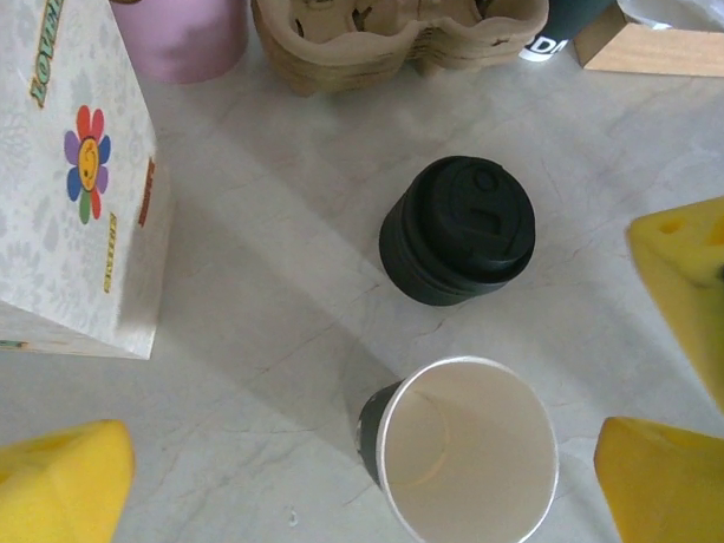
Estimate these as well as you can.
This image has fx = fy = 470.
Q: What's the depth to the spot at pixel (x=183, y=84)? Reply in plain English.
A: I'd estimate 342 mm.
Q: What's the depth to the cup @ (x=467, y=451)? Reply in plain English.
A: I'd estimate 286 mm.
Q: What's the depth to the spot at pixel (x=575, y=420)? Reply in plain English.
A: I'd estimate 345 mm.
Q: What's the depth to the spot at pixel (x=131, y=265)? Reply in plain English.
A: I'd estimate 220 mm.
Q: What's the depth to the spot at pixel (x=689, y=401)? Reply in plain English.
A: I'd estimate 372 mm.
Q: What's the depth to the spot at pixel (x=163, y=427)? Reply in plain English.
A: I'd estimate 280 mm.
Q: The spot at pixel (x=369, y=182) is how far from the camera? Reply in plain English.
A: About 356 mm.
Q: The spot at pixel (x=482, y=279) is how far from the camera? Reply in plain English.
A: It's 278 mm away.
